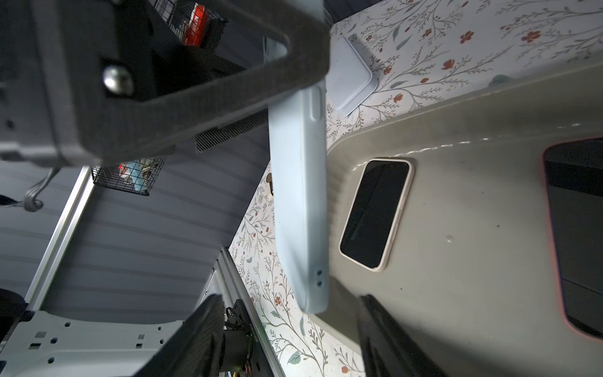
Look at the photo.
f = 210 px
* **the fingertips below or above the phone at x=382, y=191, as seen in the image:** below
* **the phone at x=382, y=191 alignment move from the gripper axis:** right 0.13 m, then down 0.06 m
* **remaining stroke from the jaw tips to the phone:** 0.21 m
